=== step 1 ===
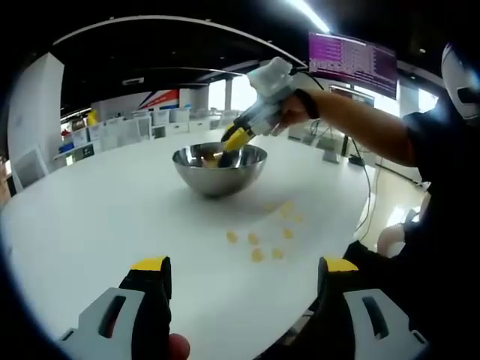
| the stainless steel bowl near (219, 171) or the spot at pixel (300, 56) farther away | the spot at pixel (300, 56) |
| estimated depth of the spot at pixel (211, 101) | 611.4 centimeters |
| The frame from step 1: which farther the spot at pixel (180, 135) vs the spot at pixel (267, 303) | the spot at pixel (180, 135) |
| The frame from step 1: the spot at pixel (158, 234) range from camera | 21.9 centimeters |
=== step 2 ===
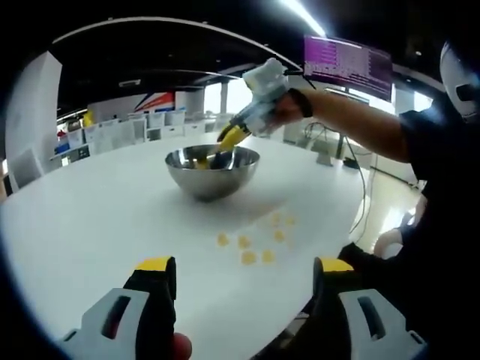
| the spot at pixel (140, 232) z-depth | 21.5 centimeters |
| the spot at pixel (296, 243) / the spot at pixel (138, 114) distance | 249.5 centimeters |
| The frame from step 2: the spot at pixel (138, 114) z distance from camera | 177.0 centimeters |
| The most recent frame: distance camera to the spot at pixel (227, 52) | 319.6 centimeters |
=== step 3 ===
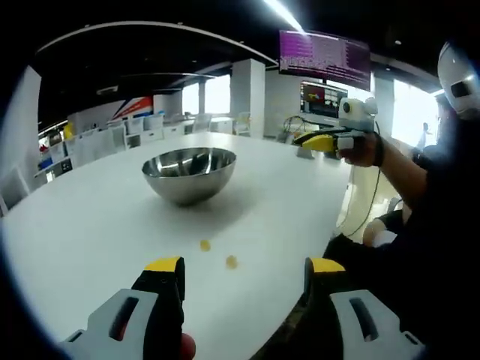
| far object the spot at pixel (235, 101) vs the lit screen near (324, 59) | the spot at pixel (235, 101) |
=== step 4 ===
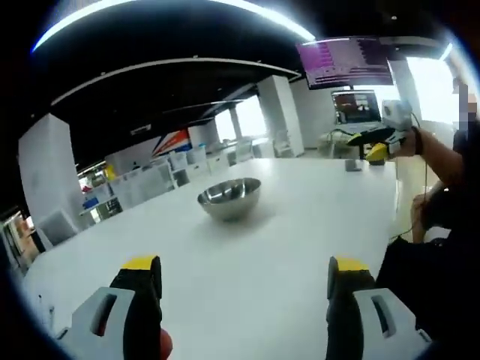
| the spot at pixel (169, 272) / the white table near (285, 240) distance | 28.0 centimeters |
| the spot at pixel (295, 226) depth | 37.2 centimeters |
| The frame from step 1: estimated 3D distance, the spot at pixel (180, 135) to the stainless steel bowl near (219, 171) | 93.0 centimeters |
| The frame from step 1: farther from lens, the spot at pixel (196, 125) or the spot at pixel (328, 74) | the spot at pixel (196, 125) |
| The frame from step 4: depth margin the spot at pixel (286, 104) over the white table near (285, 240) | 371.6 centimeters |
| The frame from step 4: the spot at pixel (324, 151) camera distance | 225.1 centimeters |
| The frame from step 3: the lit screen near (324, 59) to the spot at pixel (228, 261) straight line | 108.9 centimeters |
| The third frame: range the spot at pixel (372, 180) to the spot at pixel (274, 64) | 430.6 centimeters |
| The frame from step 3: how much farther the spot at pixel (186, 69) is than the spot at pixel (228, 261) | 385.9 centimeters |
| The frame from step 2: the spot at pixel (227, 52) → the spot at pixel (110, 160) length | 432.4 centimeters |
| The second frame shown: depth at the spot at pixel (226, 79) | 530.4 centimeters |
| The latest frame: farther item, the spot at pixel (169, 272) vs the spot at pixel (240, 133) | the spot at pixel (240, 133) |
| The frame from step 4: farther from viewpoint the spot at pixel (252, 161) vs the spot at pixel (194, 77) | the spot at pixel (194, 77) |
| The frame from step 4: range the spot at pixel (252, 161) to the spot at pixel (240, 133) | 518.2 centimeters |
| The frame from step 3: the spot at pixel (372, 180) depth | 229.5 centimeters |
